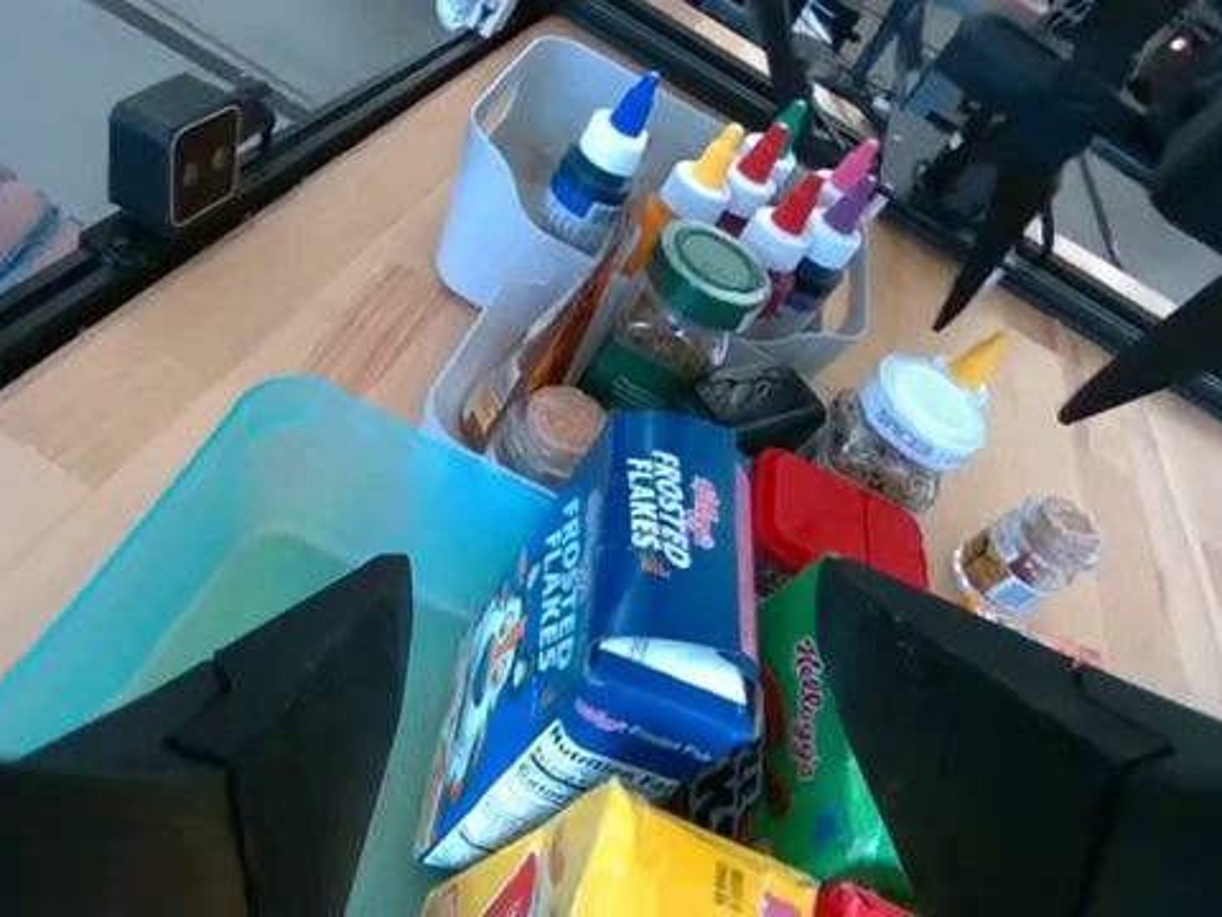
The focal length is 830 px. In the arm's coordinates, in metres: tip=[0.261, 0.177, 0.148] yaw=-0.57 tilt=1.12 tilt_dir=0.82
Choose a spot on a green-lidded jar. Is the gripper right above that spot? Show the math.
Green-lidded jar: at (706, 281)
Going straight down, the gripper lands at: (370, 901)
Offset right in the image ≈ 0.069 m
Offset up in the image ≈ 0.172 m
Image right, in the arm's axes = (cos(yaw), sin(yaw)) = (cos(-0.57), sin(-0.57)) = (0.842, -0.540)
Image up, in the arm's axes = (-sin(yaw), cos(yaw)) = (0.540, 0.842)
Move = offset right × image right + offset up × image up = 0.069 × (0.842, -0.540) + 0.172 × (0.540, 0.842) = (0.151, 0.108) m
Target = tip + move = (0.261, 0.177) + (0.151, 0.108) = (0.412, 0.285) m
Length of the move = √(0.151² + 0.108²) = 0.186 m
Lined up (within 0.02 m)? 0.186 ≥ 0.02, so no
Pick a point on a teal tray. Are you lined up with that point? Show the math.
Teal tray: at (314, 487)
Going straight down, the gripper lands at: (370, 901)
Offset right in the image ≈ -0.040 m
Offset up in the image ≈ 0.110 m
Image right, in the arm's axes = (cos(yaw), sin(yaw)) = (cos(-0.57), sin(-0.57)) = (0.842, -0.540)
Image up, in the arm's axes = (-sin(yaw), cos(yaw)) = (0.540, 0.842)
Move = offset right × image right + offset up × image up = -0.040 × (0.842, -0.540) + 0.110 × (0.540, 0.842) = (0.026, 0.114) m
Target = tip + move = (0.261, 0.177) + (0.026, 0.114) = (0.287, 0.291) m
Length of the move = √(0.026² + 0.114²) = 0.117 m
Lined up (within 0.02 m)? 0.117 ≥ 0.02, so no
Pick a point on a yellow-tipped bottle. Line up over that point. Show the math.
Yellow-tipped bottle: at (693, 194)
Going straight down, the gripper lands at: (370, 901)
Offset right in the image ≈ 0.079 m
Offset up in the image ≈ 0.249 m
Image right, in the arm's axes = (cos(yaw), sin(yaw)) = (cos(-0.57), sin(-0.57)) = (0.842, -0.540)
Image up, in the arm's axes = (-sin(yaw), cos(yaw)) = (0.540, 0.842)
Move = offset right × image right + offset up × image up = 0.079 × (0.842, -0.540) + 0.249 × (0.540, 0.842) = (0.201, 0.167) m
Target = tip + move = (0.261, 0.177) + (0.201, 0.167) = (0.462, 0.344) m
Length of the move = √(0.201² + 0.167²) = 0.261 m
Lined up before the move (within 0.02 m)? 0.261 ≥ 0.02, so no
